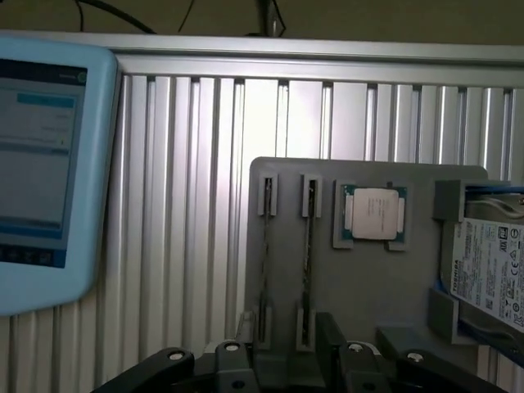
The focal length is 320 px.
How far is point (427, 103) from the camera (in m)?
0.29
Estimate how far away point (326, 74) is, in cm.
28.8
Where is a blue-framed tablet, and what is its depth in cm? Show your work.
Position in the image: (59, 86)
Endpoints: (59, 42), (59, 304)
Size in pixels = 304 - 42 = 262 px
Real size ≈ 21.2 cm
Depth = focal length × real size / size in pixels = 320 × 21.2 / 262 = 25.9 cm
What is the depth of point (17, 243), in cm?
26.0
